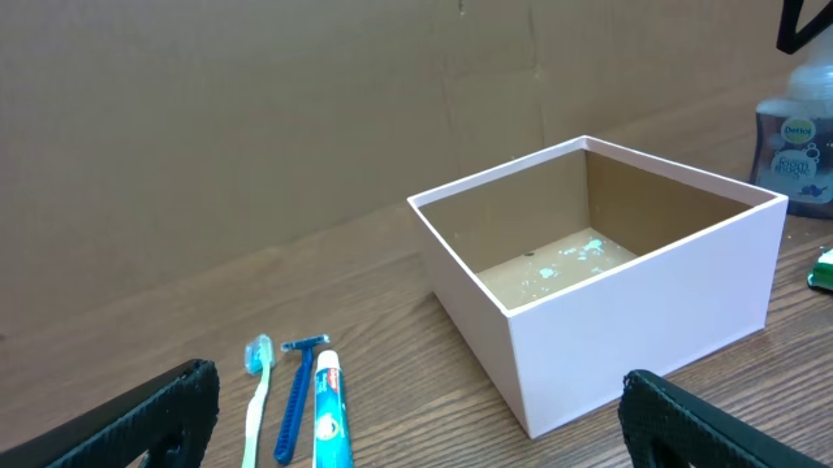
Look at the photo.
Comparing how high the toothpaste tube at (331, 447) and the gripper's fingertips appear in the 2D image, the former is lower.
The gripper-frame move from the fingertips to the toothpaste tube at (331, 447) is 0.056 meters left, 0.170 meters down and 0.112 meters forward.
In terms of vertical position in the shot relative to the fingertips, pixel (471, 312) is further up.
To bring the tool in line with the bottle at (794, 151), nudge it right.
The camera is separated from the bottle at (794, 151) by 0.369 meters.
